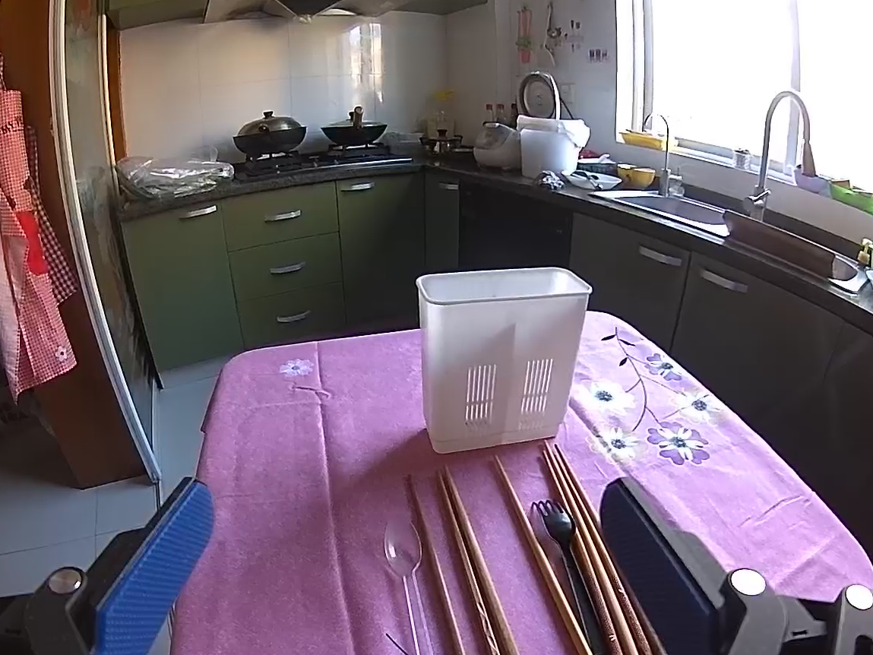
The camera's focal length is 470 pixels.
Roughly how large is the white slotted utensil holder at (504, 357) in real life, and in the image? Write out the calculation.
Actual span ≈ 16.5 cm
Edges: (502, 269), (512, 443)
Apparent span = √((512 − 502)² + (443 − 269)²) = 174 px
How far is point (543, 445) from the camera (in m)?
0.441
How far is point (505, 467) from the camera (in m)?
0.417
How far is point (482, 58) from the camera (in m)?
2.014
